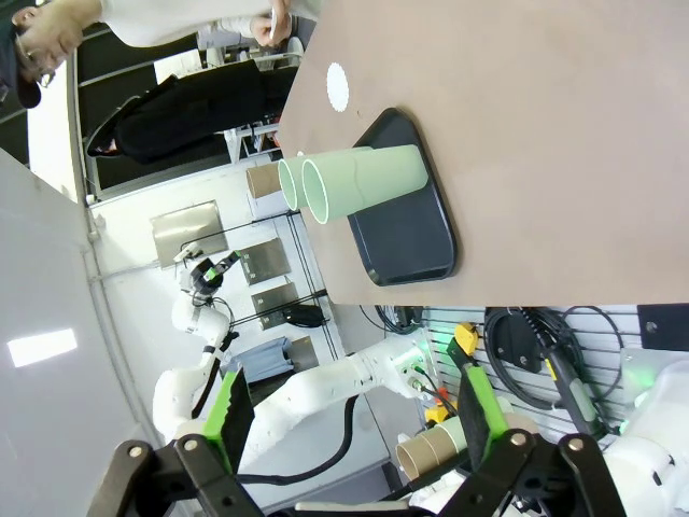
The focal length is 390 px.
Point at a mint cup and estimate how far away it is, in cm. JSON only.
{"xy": [342, 183], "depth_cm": 46.9}
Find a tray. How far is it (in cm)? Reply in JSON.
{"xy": [405, 239], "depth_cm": 64.9}
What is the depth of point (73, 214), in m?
3.244
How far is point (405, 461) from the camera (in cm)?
70.0
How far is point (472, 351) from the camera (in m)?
0.809
